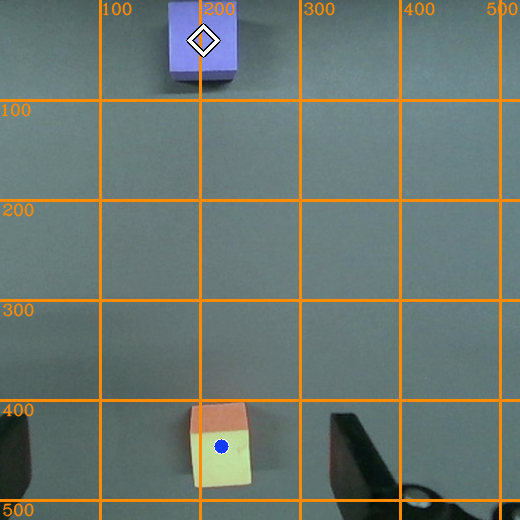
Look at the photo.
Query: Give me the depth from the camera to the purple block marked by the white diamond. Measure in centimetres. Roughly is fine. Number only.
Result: 46
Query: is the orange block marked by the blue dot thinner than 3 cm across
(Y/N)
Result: N
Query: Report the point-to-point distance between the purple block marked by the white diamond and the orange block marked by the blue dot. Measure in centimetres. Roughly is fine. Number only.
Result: 40
